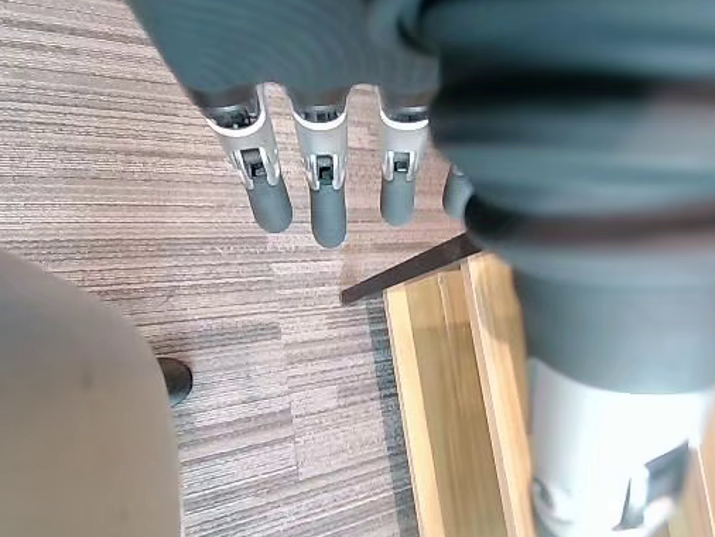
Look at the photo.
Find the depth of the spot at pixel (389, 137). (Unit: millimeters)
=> 151 mm or so.
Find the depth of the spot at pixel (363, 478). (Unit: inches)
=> 23.9 in or so.
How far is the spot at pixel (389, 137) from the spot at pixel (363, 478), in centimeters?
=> Around 57.7 cm.
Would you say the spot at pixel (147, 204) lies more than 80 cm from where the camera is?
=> No.
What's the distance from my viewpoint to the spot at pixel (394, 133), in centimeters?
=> I'd say 14.7 cm.
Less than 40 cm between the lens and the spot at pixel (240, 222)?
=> No.
